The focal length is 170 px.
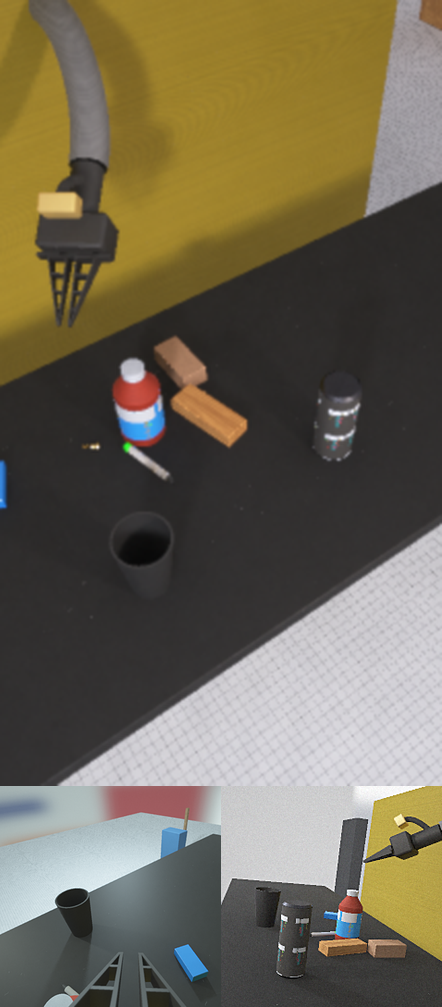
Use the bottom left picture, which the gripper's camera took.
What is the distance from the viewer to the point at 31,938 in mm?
439

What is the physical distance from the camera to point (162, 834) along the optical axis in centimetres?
191.5

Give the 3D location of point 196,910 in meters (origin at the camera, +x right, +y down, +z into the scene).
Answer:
(0.235, 0.038, 0.439)

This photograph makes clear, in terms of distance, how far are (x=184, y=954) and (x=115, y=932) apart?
0.547 feet

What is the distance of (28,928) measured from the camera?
470 mm

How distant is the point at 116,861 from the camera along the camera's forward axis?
2823 mm

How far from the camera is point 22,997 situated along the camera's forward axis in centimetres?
32.6

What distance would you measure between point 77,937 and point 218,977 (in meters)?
0.310

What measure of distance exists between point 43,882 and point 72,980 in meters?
2.368

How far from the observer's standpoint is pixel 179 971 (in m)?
0.315

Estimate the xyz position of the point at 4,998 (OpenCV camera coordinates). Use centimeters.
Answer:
(-18.8, 18.3, 33.0)

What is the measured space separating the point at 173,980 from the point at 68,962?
0.710ft

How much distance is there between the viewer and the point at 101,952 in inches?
14.82

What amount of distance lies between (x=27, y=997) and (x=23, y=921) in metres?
1.726

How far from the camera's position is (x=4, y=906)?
214.6 cm

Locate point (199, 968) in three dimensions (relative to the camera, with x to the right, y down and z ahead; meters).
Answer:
(0.164, 0.131, 0.295)

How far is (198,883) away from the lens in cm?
53.8
